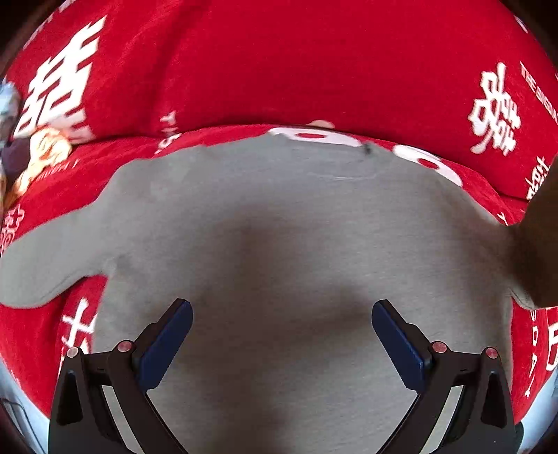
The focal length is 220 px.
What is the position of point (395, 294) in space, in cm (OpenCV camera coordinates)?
(8.9, 4.3, 14.7)

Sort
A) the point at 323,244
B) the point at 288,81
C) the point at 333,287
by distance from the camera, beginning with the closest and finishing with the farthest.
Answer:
the point at 333,287, the point at 323,244, the point at 288,81

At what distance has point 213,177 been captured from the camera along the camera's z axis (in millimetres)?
211

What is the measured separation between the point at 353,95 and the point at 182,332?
0.32m

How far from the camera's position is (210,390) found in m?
0.10

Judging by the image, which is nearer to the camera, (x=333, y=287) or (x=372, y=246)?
(x=333, y=287)

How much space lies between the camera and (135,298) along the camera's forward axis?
131 mm

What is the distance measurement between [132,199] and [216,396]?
0.20 metres

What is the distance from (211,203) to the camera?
190mm

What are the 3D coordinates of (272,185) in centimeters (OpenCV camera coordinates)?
(-0.9, -5.2, 20.8)

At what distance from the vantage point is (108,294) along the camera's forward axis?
0.415ft

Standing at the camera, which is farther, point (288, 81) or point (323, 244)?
point (288, 81)

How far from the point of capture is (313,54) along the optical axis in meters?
0.20

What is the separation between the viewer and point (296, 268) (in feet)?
0.52

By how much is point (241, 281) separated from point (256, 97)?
0.25m

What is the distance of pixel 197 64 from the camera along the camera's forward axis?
8.20 inches

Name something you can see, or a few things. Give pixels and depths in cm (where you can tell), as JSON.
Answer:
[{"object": "small grey knit sweater", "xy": [279, 223], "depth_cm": 18.0}, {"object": "red sofa backrest", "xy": [279, 70], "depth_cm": 21.7}, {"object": "small plush toy", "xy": [38, 153]}]

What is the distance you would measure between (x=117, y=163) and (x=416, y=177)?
1.483 ft
